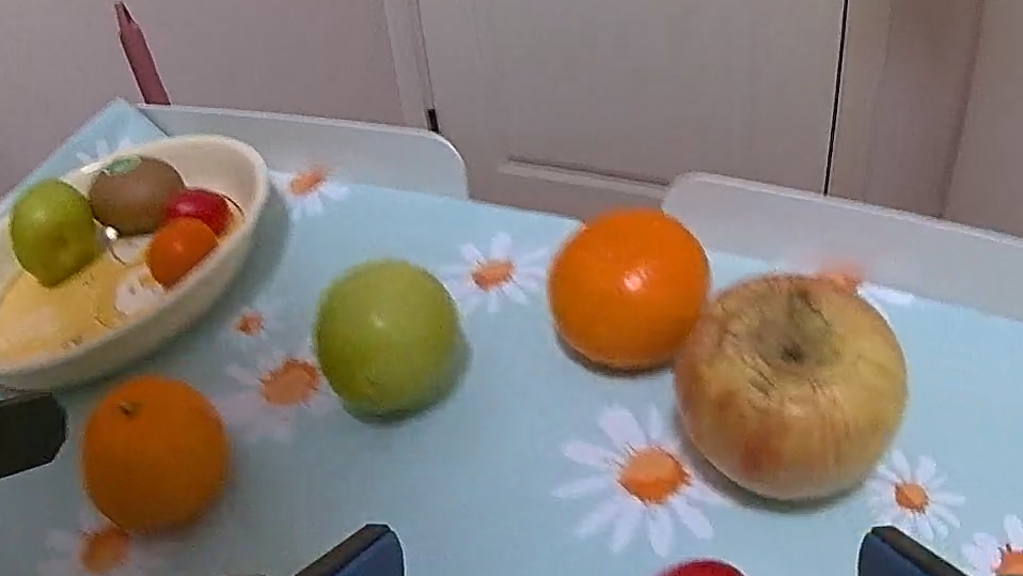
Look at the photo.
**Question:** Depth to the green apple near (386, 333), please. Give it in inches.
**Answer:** 10.5in

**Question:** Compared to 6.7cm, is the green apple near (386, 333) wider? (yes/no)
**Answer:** no

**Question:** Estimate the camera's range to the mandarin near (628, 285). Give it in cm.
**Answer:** 28.4cm

